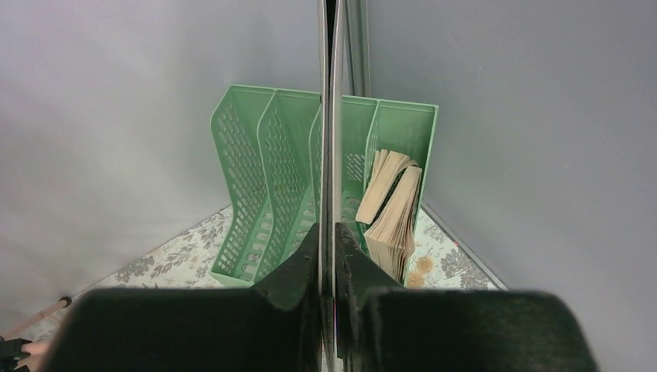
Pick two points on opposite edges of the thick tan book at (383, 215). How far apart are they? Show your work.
Actual size ≈ 7.1 cm
Endpoints: (362, 213), (414, 218)
Size in the image = √((414 − 362)² + (218 − 213)²) = 52 px
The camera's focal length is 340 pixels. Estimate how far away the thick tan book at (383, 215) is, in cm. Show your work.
Distance = focal length × actual size ÷ size in the image = 340 × 7.1 ÷ 52 = 46.4 cm
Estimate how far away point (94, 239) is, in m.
0.602
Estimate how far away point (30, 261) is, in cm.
55.9
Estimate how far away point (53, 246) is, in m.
0.563
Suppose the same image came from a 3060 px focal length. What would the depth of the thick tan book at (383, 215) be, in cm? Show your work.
Distance = focal length × actual size ÷ size in the image = 3060 × 7.1 ÷ 52 = 417.8 cm
